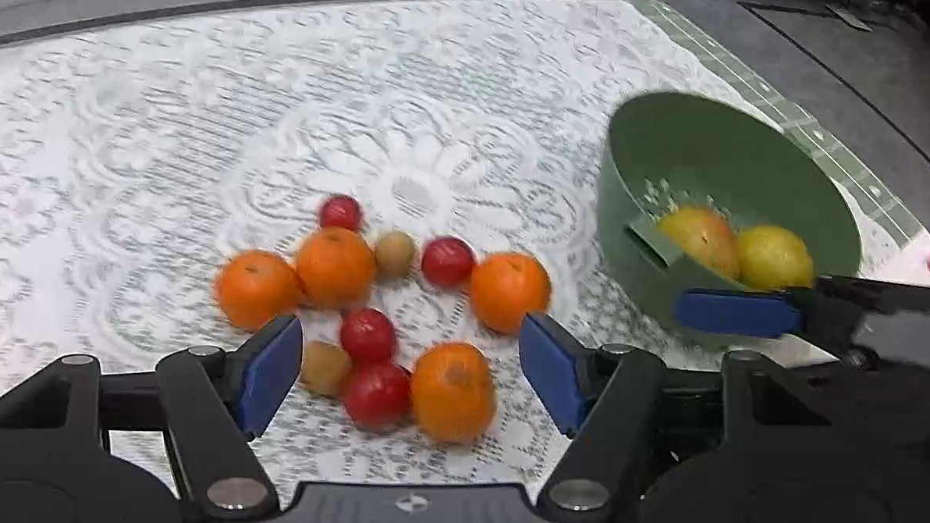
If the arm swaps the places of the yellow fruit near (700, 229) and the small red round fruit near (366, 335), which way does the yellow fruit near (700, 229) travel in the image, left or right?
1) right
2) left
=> 2
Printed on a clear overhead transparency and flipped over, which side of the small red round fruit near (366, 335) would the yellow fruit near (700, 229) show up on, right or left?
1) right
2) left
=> 2
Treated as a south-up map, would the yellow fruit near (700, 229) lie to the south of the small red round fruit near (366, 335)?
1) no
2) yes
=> 2
